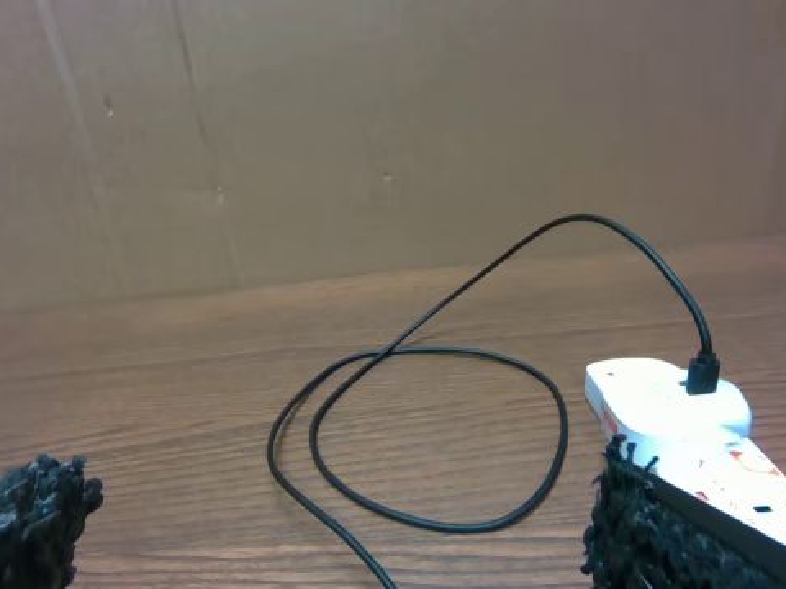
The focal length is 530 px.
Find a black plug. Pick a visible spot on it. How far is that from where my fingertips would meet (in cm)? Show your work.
Where the fingertips would meet: pixel (342, 487), depth ≈ 9.5 cm
Black plug: pixel (703, 370), depth ≈ 28.0 cm
Ahead = object depth - fingertip depth = 28.0 - 9.5 = 18.5 cm
Right of the fingertips ≈ 19.1 cm
Down from the fingertips ≈ 0.7 cm
Total distance = sqrt(ahead^2 + right^2 + down^2) = sqrt(18.5^2 + 19.1^2 + 0.7^2) = 26.6 cm
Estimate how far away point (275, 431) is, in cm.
39.0
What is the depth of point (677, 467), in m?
0.274
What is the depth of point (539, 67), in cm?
53.0
